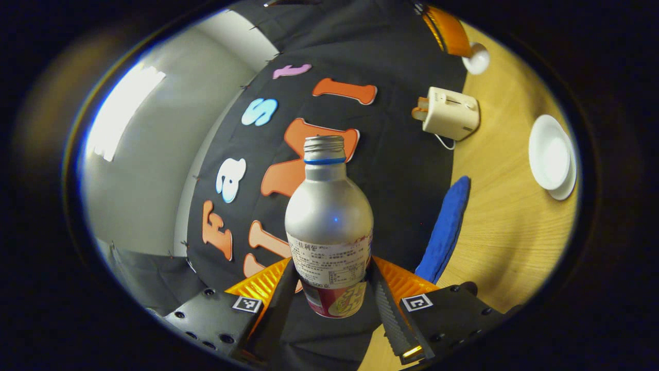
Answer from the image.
Which is farther from the spot the photo was taken from, point <451, 228> or point <415, 280>?
Answer: point <451, 228>
How much distance separates the camera from point <331, 204> in inches?
Answer: approx. 3.4 inches
Camera-to-point <385, 112> range in inches?
Answer: approx. 21.7 inches
